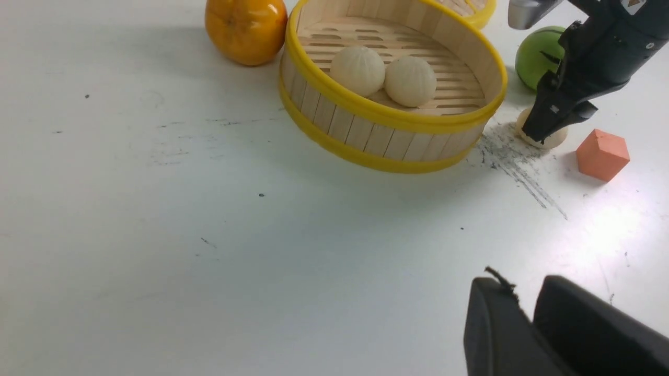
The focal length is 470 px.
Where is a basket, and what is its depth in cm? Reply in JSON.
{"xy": [395, 139], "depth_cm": 40.5}
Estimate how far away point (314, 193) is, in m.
0.404
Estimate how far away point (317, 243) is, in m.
0.371
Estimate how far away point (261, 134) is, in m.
0.433
